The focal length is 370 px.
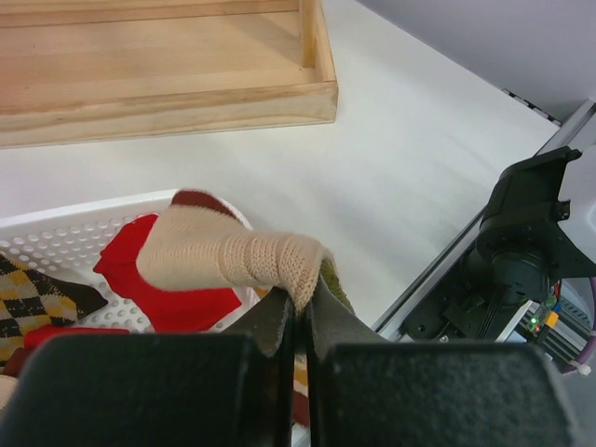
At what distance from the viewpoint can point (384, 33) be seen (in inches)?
21.07

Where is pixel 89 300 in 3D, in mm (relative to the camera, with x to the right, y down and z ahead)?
(-191, 67, 324)

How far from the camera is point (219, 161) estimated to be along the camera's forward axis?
42.8cm

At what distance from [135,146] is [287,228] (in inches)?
8.46

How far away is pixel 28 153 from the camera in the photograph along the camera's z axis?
0.432m

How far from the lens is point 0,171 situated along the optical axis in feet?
1.376

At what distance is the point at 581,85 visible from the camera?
46.8 cm

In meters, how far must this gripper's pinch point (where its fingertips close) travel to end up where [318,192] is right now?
0.268

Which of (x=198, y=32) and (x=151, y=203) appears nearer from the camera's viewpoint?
(x=151, y=203)

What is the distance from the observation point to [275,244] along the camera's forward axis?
0.386 feet

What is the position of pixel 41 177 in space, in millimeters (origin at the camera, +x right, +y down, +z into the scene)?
(-302, -55, 417)

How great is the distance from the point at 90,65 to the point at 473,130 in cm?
51.3

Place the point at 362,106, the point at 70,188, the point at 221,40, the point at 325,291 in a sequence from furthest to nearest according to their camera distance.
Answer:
the point at 221,40, the point at 362,106, the point at 70,188, the point at 325,291

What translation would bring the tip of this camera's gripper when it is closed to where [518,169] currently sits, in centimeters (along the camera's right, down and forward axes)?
(16.2, -6.0, 12.0)

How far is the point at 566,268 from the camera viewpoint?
0.808 feet

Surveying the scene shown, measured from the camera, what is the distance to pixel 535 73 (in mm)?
497

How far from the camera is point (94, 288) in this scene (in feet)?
1.085

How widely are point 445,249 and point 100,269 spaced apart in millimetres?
337

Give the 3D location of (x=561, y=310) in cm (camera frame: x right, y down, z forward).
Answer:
(25.2, 8.4, 35.3)

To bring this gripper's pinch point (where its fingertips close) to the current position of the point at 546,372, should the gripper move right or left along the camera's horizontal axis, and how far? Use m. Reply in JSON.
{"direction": "right", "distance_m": 0.023}

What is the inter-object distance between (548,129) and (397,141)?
19.6cm

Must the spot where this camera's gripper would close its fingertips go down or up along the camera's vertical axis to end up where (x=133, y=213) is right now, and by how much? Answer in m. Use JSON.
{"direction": "up", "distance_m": 0.028}

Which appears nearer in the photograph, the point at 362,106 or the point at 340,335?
the point at 340,335

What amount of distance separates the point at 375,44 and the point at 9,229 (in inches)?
19.37

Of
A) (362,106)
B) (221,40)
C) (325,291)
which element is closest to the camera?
(325,291)

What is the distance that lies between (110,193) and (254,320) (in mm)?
384

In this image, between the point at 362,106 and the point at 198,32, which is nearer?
the point at 362,106
